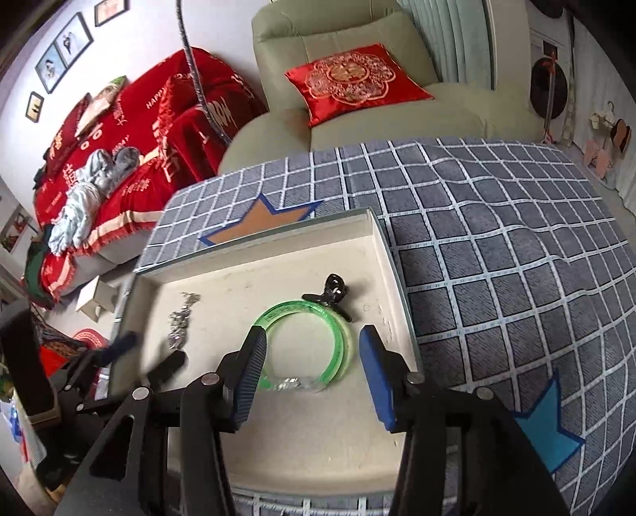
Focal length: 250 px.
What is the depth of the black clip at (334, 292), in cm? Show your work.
True size ≈ 2.4 cm
Endpoints: (327, 306), (342, 278)
Size in pixels = √((342 − 327)² + (306 − 278)²) = 32 px
Distance from the camera = focal length × true size / size in pixels = 250 × 2.4 / 32 = 18.8 cm
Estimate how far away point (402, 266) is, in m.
0.203
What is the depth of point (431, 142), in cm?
29.0
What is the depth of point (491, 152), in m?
0.253
